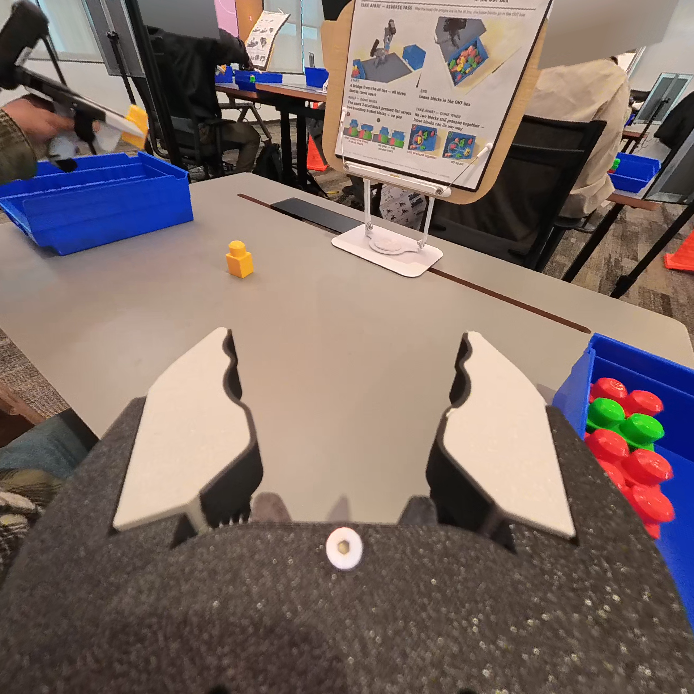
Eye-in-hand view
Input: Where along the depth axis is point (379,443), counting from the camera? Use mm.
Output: Point (379,443) sits about 328mm away.
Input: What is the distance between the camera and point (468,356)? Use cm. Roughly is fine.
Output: I'd say 11cm.
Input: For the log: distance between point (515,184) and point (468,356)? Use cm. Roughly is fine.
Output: It comes to 119cm.
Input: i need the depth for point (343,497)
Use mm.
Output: 284mm from the camera.
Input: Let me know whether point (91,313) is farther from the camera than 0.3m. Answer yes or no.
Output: Yes.
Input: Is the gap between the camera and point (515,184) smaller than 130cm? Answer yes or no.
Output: Yes.
